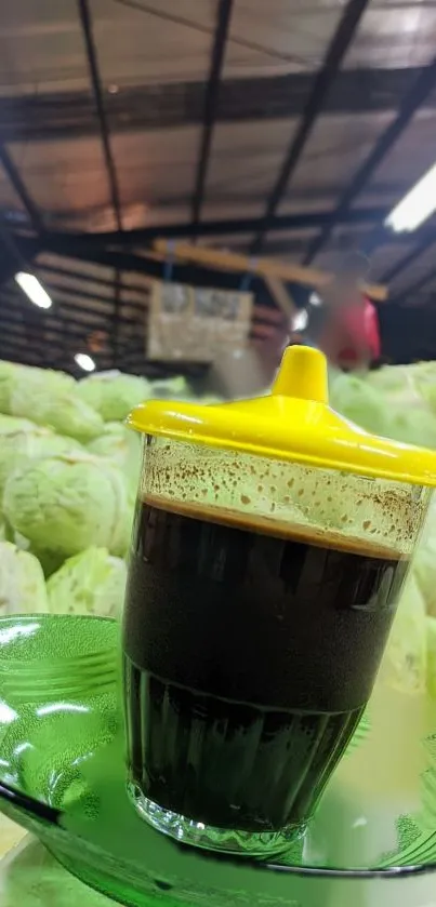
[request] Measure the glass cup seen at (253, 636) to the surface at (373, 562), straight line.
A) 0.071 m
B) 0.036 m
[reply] B
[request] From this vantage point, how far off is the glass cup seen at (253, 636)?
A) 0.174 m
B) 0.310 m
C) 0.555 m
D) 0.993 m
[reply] B
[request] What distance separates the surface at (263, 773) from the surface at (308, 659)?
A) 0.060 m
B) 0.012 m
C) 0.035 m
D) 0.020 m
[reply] C
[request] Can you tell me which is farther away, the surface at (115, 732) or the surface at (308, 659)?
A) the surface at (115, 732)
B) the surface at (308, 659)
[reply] A
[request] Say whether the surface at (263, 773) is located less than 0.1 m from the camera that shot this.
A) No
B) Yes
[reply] A
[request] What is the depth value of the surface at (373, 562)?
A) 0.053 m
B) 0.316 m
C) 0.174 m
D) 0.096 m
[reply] B
